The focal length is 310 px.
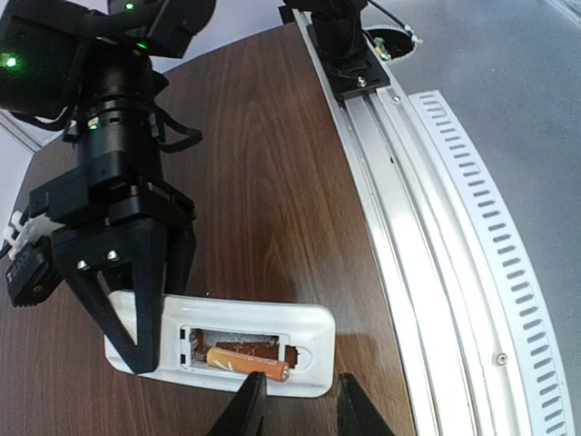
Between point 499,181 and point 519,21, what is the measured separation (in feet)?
1.165

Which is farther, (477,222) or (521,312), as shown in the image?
(477,222)

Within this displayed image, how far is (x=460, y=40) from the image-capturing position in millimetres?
333

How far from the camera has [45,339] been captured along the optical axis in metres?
0.302

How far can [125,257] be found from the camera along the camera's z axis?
129mm

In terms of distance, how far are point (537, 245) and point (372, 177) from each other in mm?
166

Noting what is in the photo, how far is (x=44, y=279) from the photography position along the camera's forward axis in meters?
0.153

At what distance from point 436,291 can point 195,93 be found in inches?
16.51

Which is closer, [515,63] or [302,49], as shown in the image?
[515,63]

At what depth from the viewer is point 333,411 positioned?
0.660 feet

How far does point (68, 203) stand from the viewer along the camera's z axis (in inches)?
4.38

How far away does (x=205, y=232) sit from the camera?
301mm

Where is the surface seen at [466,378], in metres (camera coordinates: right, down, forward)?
(0.125, 0.113, 0.186)

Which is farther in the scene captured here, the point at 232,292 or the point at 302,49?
the point at 302,49

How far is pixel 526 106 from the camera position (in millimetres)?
264

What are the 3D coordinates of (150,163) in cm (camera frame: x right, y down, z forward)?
(-8.4, -3.7, 15.8)

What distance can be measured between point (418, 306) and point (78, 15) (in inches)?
11.85
